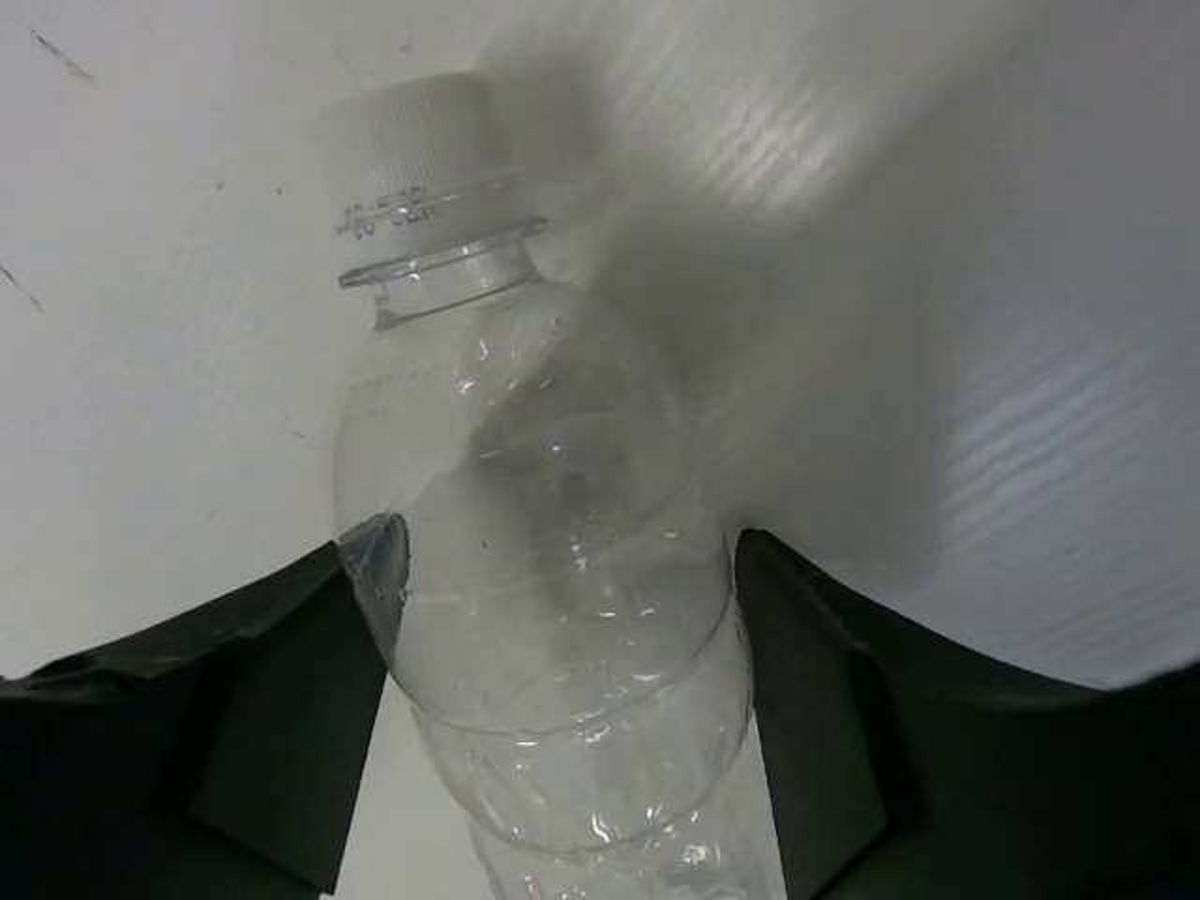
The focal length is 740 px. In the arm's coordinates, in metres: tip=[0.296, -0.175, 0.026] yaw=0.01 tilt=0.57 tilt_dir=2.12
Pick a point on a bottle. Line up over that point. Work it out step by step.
Bottle: at (535, 554)
Going straight down, the gripper lands at: (570, 539)
Error right in the picture ≈ 0.002 m
Error up in the picture ≈ 0.009 m, after correcting for the viewing angle (in raw pixels, the point is below the landing spot)
Picture right, in the arm's axes = (cos(yaw), sin(yaw)) = (cos(0.01), sin(0.01)) = (1.000, 0.010)
Picture up, in the arm's axes = (-sin(yaw), cos(yaw)) = (-0.010, 1.000)
Move = error right · picture right + error up · picture up = 0.002 · (1.000, 0.010) + 0.009 · (-0.010, 1.000) = (0.002, 0.009) m
Target = tip + move = (0.296, -0.175) + (0.002, 0.009) = (0.298, -0.166) m
Length of the move = √(0.002² + 0.009²) = 0.009 m
Lined up already (within 0.02 m)? 0.009 < 0.02, so yes
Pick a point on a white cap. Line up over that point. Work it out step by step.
White cap: at (419, 158)
Going straight down, the gripper lands at: (570, 539)
Error right in the picture ≈ -0.029 m
Error up in the picture ≈ 0.071 m
Picture right, in the arm's axes = (cos(yaw), sin(yaw)) = (cos(0.01), sin(0.01)) = (1.000, 0.010)
Picture up, in the arm's axes = (-sin(yaw), cos(yaw)) = (-0.010, 1.000)
Move = error right · picture right + error up · picture up = -0.029 · (1.000, 0.010) + 0.071 · (-0.010, 1.000) = (-0.030, 0.071) m
Target = tip + move = (0.296, -0.175) + (-0.030, 0.071) = (0.266, -0.104) m
Length of the move = √((-0.030)² + 0.071²) = 0.077 m
Lined up already (within 0.02 m)? 0.077 ≥ 0.02, so no
